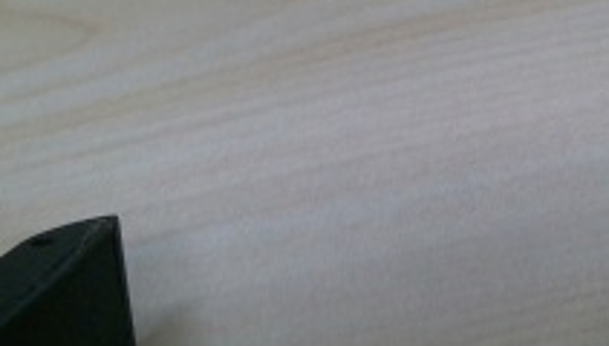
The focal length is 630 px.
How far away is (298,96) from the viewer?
0.122 meters

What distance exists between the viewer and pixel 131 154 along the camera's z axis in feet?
0.392

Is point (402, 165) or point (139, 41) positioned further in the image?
point (139, 41)

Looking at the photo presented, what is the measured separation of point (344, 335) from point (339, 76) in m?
0.051

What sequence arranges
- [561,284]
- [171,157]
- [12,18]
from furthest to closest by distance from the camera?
1. [12,18]
2. [171,157]
3. [561,284]

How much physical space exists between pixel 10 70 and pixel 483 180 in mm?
95

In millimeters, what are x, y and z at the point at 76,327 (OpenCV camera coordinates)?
(-26, 18, 76)

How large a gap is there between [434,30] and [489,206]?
0.041 meters

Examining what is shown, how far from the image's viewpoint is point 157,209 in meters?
0.113

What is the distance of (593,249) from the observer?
10.0 cm

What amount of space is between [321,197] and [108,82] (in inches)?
1.95

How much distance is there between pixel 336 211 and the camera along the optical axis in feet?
0.358

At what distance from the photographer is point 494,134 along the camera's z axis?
0.113 m

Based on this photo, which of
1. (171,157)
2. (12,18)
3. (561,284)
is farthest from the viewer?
(12,18)

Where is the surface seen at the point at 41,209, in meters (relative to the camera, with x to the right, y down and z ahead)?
(-0.046, 0.007, 0.116)

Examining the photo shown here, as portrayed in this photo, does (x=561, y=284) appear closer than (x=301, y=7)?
Yes

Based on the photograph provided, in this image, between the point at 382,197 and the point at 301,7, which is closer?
the point at 382,197

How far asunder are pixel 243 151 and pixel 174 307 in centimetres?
3.1

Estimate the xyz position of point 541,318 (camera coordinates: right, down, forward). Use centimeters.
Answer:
(3.8, 2.3, 9.6)

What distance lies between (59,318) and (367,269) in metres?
0.049

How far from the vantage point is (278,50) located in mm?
128

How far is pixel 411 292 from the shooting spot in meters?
0.100

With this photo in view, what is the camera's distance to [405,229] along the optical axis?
10.6 cm
